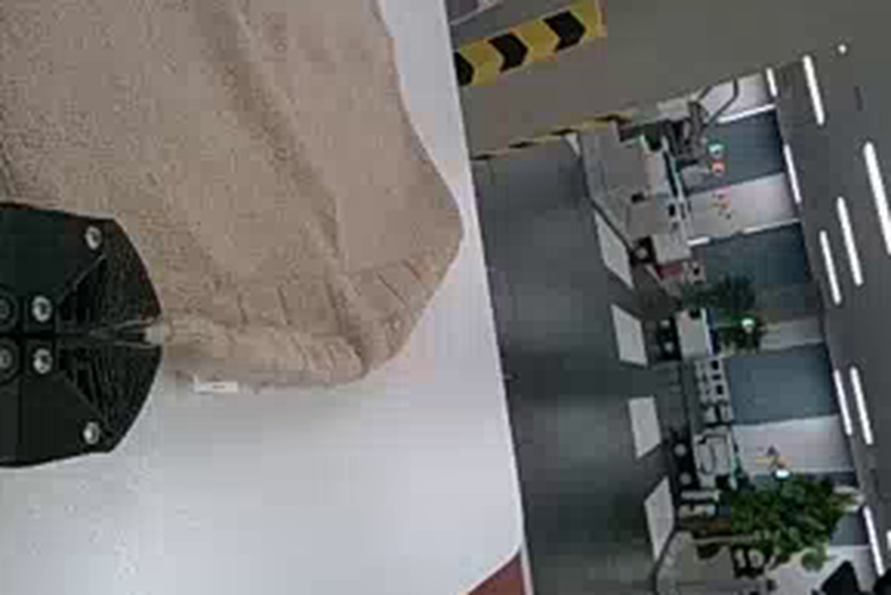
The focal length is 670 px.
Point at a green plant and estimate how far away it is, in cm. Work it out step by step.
Pixel: (787, 525)
Endpoints: (732, 522), (837, 522)
Apparent size = 837 - 732 = 105 px
Actual size ~ 126.9 cm
Depth = focal length * actual size / apparent size = 670 * 126.9 / 105 = 809.7 cm
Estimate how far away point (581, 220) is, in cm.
589.7
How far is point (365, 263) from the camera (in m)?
0.390
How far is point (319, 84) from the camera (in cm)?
38.2
